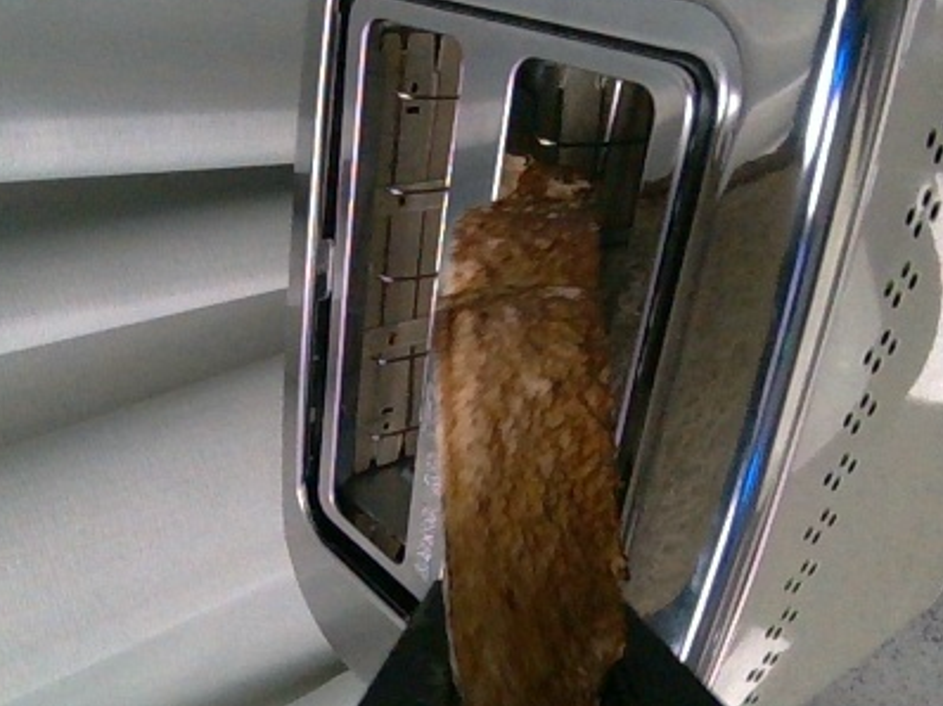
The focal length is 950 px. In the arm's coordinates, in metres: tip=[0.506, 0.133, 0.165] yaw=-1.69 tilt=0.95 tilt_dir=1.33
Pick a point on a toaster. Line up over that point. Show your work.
Toaster: at (847, 60)
Where the gripper would land: (888, 427)
Gap right in the image ~ -0.021 m
Gap up in the image ~ 0.051 m
Image right, in the arm's axes = (cos(yaw), sin(yaw)) = (cos(-1.69), sin(-1.69)) = (-0.119, -0.993)
Image up, in the arm's axes = (-sin(yaw), cos(yaw)) = (0.993, -0.119)
Move = gap right * image right + gap up * image up = -0.021 * (-0.119, -0.993) + 0.051 * (0.993, -0.119) = (0.053, 0.015) m
Target = tip + move = (0.506, 0.133) + (0.053, 0.015) = (0.559, 0.148) m
Distance to move = sqrt(0.053**2 + 0.015**2) = 0.055 m
Lined up to begin with (within 0.02 m)? 0.055 >= 0.02, so no
